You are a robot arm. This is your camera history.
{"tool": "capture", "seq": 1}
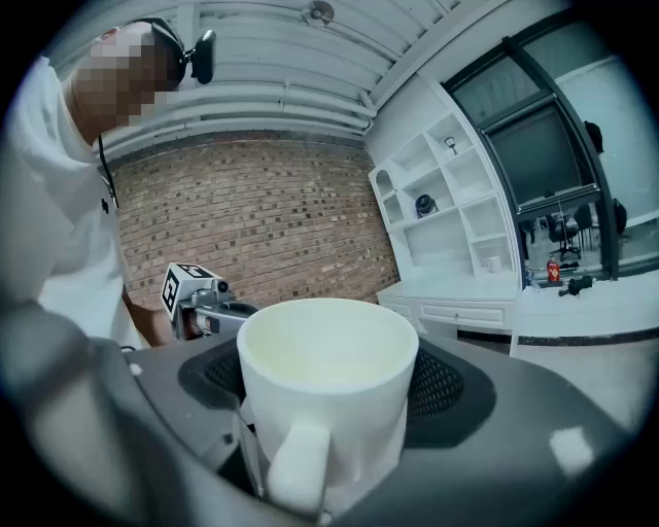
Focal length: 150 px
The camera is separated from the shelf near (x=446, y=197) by 111.0 centimetres.
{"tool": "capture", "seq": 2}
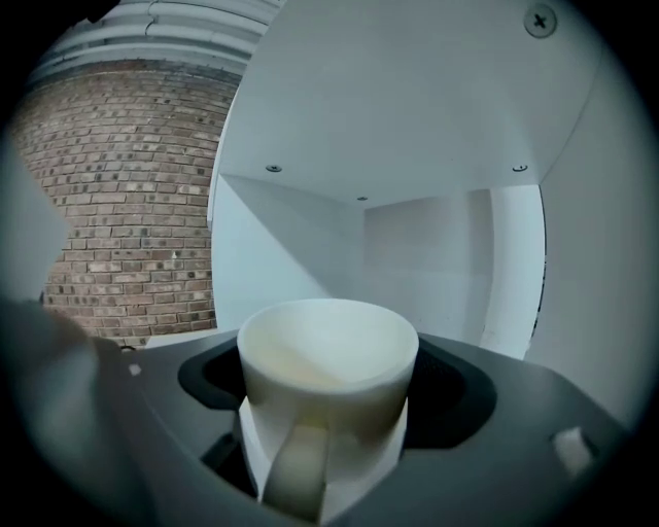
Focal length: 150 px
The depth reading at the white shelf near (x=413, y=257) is 27.7 centimetres.
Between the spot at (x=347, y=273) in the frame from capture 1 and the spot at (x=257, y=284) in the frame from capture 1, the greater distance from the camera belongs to the spot at (x=347, y=273) in the frame from capture 1.
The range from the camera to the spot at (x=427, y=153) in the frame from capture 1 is 111.9 centimetres.
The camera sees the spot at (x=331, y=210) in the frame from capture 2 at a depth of 22.1 centimetres.
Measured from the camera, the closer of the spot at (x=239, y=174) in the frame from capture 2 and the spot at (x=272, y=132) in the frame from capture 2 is the spot at (x=272, y=132) in the frame from capture 2.
